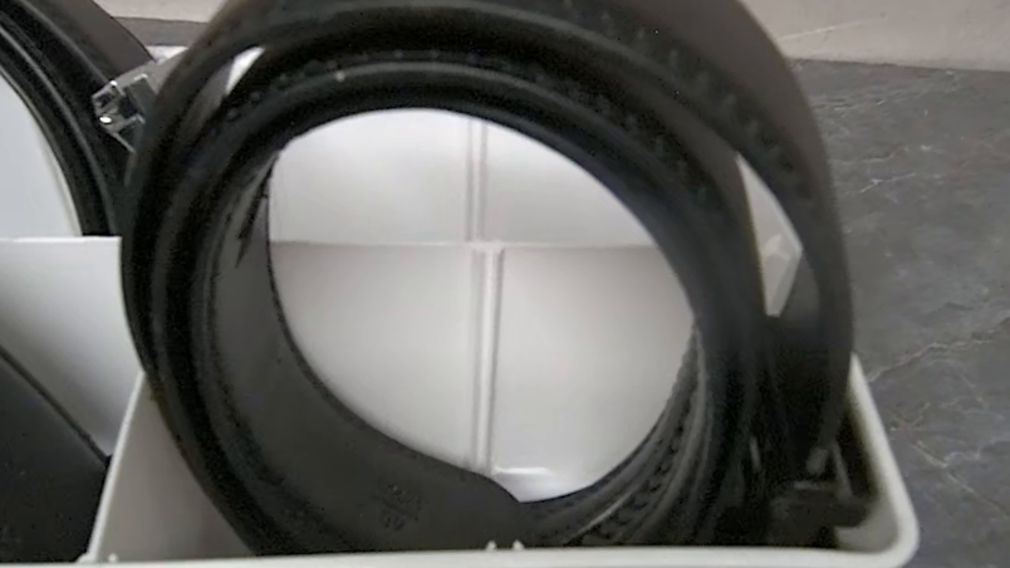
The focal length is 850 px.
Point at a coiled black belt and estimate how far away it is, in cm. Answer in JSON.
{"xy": [500, 6], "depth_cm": 10.8}
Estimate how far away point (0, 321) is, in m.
0.20
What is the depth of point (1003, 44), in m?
0.47
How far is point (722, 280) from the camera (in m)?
0.13
